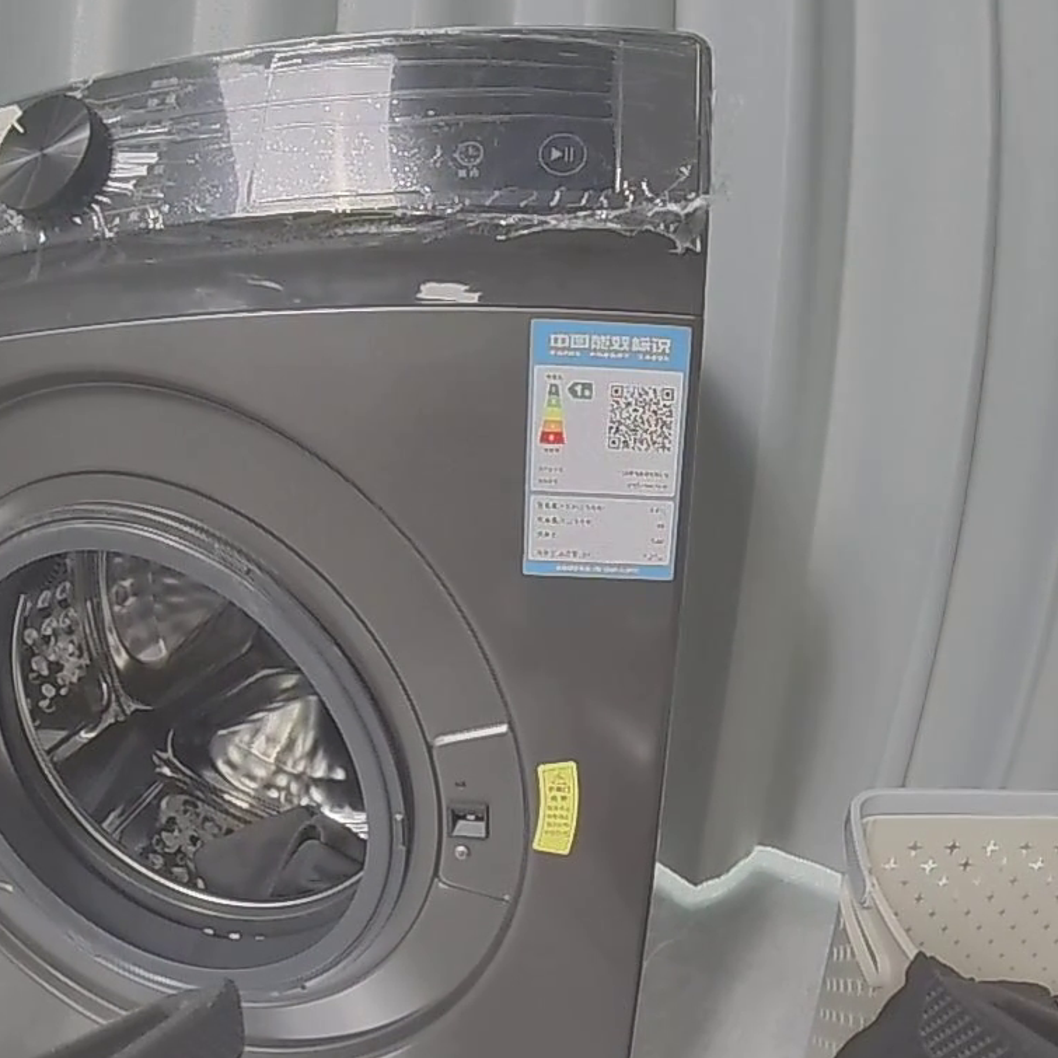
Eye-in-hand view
direction to move the washing machine located at <226, 429> to reach the yellow sticker, left or right: right
Vertical direction in the photo, the washing machine located at <226, 429> to the yellow sticker: down.
In image terms, the vertical direction the yellow sticker must move to reach the blue-and-white label is up.
